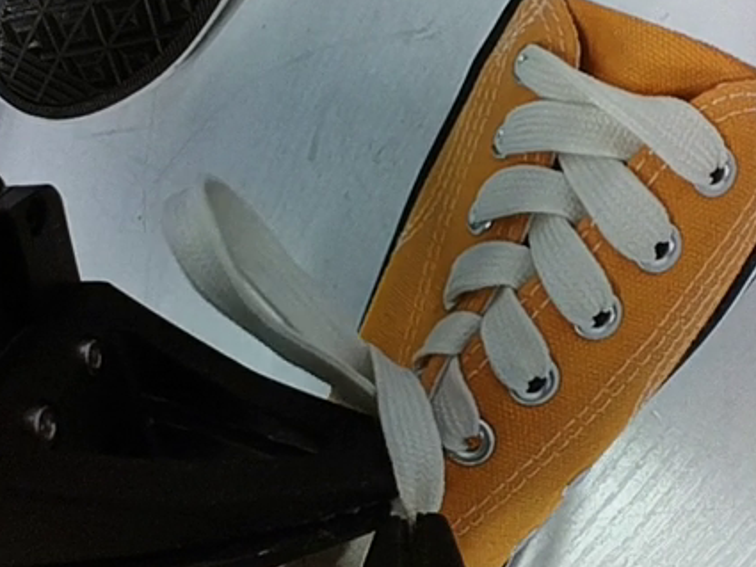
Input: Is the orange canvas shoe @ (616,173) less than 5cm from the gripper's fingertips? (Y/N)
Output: N
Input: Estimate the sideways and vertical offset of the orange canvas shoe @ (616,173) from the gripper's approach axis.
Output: right: 3.3cm, up: 4.9cm
